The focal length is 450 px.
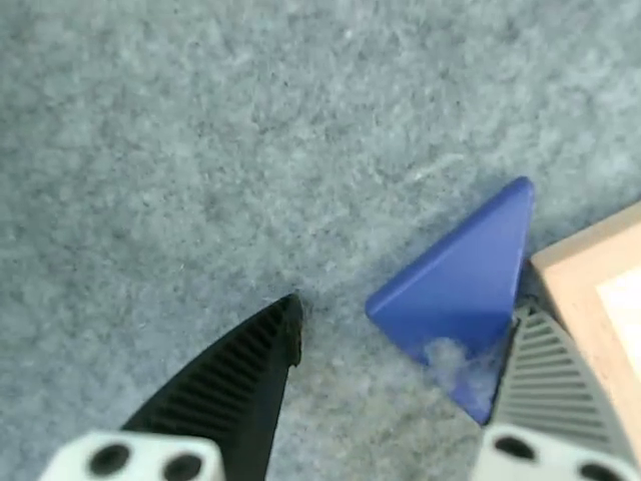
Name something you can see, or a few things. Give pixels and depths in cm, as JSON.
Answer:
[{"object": "dark blue triangle", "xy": [460, 285], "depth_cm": 10.2}]

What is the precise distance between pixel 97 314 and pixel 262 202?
2.21 inches

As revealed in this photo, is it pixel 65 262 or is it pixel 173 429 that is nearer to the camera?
pixel 173 429

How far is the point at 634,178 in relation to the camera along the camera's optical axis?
94mm

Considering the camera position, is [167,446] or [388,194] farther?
[388,194]

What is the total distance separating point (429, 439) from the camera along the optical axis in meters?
0.125

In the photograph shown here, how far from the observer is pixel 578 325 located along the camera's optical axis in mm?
100

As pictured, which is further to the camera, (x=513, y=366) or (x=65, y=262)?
(x=65, y=262)

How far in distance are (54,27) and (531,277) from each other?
118mm

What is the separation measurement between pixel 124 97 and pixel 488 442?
0.098 metres

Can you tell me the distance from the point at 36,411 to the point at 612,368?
156 mm

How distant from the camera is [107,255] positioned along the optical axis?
114 mm

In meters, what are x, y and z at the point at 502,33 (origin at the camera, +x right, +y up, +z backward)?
(0.035, 0.040, -0.087)

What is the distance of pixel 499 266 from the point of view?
0.325 feet

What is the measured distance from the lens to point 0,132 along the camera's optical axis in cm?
10.5

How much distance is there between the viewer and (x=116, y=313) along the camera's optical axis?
4.72 inches

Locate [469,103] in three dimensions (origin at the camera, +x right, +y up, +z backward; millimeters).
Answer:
(30, 28, -92)

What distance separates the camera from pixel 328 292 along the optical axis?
0.111 metres
